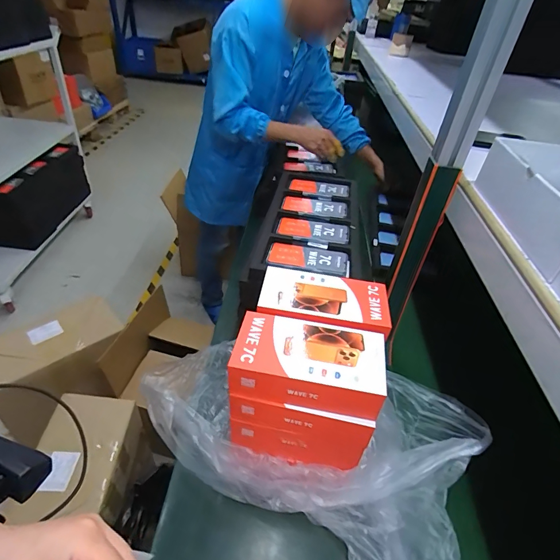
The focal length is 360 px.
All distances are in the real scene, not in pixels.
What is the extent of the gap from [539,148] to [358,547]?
599 mm

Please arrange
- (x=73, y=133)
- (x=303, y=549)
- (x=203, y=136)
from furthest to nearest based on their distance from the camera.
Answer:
(x=73, y=133) > (x=203, y=136) > (x=303, y=549)

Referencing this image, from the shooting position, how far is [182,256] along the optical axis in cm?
202.4

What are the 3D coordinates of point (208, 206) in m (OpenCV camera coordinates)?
(-0.291, -0.298, 1.475)

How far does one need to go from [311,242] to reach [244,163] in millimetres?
568

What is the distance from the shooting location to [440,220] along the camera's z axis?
1.998 feet

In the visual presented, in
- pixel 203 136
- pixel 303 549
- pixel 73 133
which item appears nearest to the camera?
pixel 303 549

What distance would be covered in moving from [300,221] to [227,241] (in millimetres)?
785

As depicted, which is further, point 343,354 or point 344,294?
point 344,294

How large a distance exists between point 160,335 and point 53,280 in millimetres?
1063

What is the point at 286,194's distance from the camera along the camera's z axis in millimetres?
984

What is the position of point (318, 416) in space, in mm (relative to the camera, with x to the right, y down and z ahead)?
(46, 166, 439)

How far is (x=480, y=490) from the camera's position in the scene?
76.3cm

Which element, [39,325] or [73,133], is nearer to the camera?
[39,325]

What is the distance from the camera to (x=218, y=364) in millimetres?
710

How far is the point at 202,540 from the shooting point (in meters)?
0.517

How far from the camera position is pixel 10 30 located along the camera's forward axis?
1673 millimetres

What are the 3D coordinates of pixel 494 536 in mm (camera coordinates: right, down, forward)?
(427, 510, 719)

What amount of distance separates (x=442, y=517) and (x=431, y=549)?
4.6 cm

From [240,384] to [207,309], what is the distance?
4.864 ft

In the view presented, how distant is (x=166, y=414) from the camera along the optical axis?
0.606 m

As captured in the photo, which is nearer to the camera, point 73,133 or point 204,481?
point 204,481

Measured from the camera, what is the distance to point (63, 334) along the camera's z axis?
1.065m
